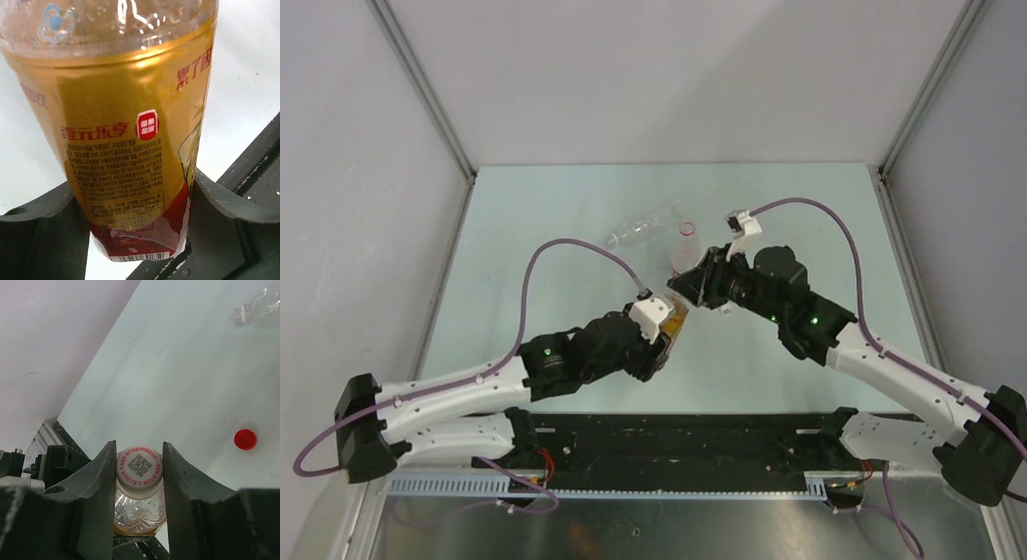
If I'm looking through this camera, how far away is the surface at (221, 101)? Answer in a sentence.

Measured from the camera, the surface at (221, 101) is 0.298 m away.

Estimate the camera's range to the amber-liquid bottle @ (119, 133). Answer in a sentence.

Measured from the camera, the amber-liquid bottle @ (119, 133) is 0.063 m away.

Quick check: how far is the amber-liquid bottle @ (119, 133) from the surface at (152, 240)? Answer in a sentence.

Between the amber-liquid bottle @ (119, 133) and the surface at (152, 240), the distance is 0.070 m.

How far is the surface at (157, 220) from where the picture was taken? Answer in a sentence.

The photo places the surface at (157, 220) at a depth of 0.099 m.

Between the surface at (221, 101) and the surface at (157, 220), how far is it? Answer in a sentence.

The surface at (157, 220) and the surface at (221, 101) are 0.240 m apart.

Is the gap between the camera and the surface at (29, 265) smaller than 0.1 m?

Yes.

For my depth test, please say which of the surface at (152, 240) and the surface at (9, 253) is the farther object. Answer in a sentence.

Comparing the surface at (152, 240) with the surface at (9, 253), the object at greater depth is the surface at (152, 240).

